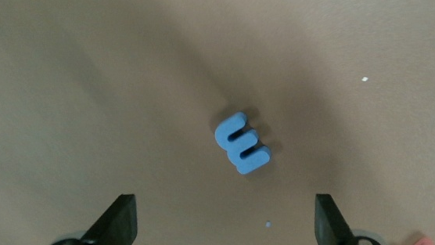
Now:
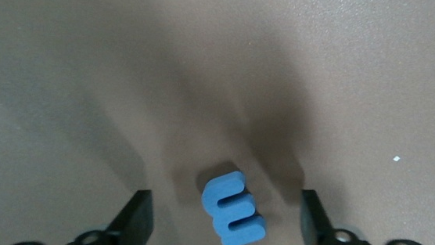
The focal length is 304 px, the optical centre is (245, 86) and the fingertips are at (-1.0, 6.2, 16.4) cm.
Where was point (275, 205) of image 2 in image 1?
[275, 135]
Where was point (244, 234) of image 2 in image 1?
[253, 160]
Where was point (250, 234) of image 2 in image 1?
[258, 160]
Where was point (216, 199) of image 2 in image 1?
[226, 135]
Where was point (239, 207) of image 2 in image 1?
[244, 139]
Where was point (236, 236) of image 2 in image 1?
[247, 163]
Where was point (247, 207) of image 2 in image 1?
[251, 138]
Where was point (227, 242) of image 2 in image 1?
[241, 169]
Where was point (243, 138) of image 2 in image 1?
[249, 89]
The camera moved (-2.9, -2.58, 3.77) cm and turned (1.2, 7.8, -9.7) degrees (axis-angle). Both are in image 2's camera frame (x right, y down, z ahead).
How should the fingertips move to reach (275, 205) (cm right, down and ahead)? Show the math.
Same point in image 1: (275, 135)
Lens distortion: small
Without the rotation = (275, 135) rotated by (-1.2, -7.8, 9.7) degrees = (225, 142)
Shift in y = 142 - 205 = -63 px
Pixels from centre = 142 - 86 = 56 px
Depth = (focal length * move down - pixels from centre * move ahead) / shift = (304 * (-2.58) - 56 * 3.77) / (-63) = (-784.32 - 211.12) / (-63) = -995.44 / (-63) = 15.8 cm
Right of the camera = (x - centre x) * depth / focal length = (275 - 245) * 15.8 / 304 = 1.6 cm
Down from the camera = (y - centre y) * depth / focal length = (205 - 86) * 15.8 / 304 = 6.2 cm
From the fingertips = (right, down, depth) - fingertips = (1.6, 6.2, 15.8) - (-1.0, 6.2, 16.4) = (2.6, 0.0, -0.6) cm
Would closing now pinch that exact spot? maybe
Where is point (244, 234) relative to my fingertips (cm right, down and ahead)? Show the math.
Same point in image 1: (253, 160)
Lens distortion: small
Without the rotation = (253, 160) rotated by (-1.2, -7.8, 9.7) degrees = (198, 164)
Shift in y = 164 - 234 = -70 px
Pixels from centre = 164 - 86 = 78 px
Depth = (focal length * move down - pixels from centre * move ahead) / shift = (304 * (-2.58) - 78 * 3.77) / (-70) = (-784.32 - 294.06) / (-70) = -1078.38 / (-70) = 15.4 cm
Right of the camera = (x - centre x) * depth / focal length = (244 - 245) * 15.4 / 304 = -0.1 cm
Down from the camera = (y - centre y) * depth / focal length = (234 - 86) * 15.4 / 304 = 7.5 cm
From the fingertips = (right, down, depth) - fingertips = (-0.1, 7.5, 15.4) - (-1.0, 6.2, 16.4) = (0.9, 1.3, -1.0) cm
Would closing now pinch that exact spot? maybe
